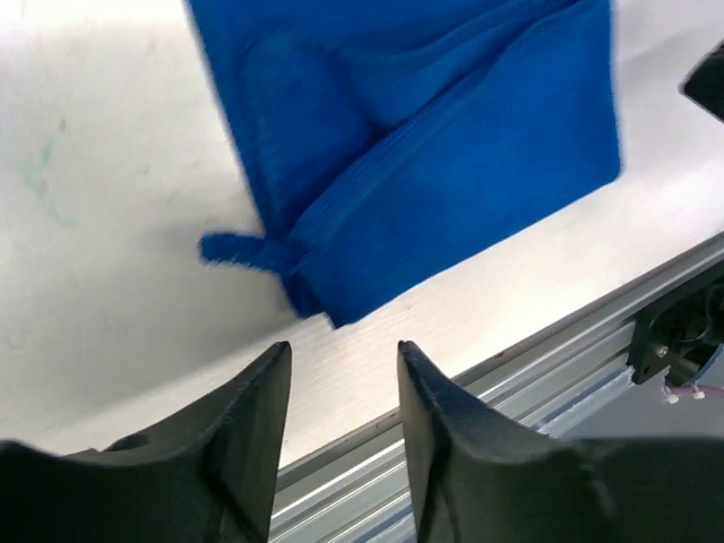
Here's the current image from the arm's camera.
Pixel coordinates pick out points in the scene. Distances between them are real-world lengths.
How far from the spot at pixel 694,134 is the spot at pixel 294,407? 26.2 cm
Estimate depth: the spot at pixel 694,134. 24.6 cm
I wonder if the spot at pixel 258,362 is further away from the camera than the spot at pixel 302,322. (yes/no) no
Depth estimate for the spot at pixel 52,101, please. 10.8 cm
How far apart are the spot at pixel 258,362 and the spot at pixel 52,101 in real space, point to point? 8.4 cm
